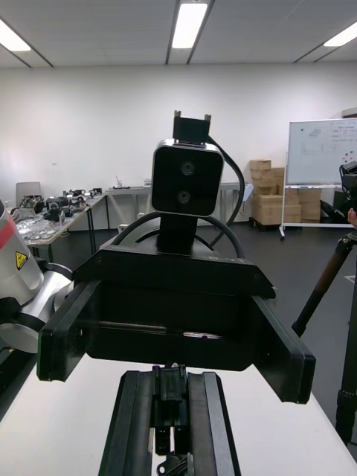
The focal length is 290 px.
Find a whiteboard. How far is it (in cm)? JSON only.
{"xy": [312, 151], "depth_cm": 419.7}
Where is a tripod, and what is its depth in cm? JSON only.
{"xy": [301, 323], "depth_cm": 117.2}
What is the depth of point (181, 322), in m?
0.169
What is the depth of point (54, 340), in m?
0.104
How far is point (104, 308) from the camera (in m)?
0.167
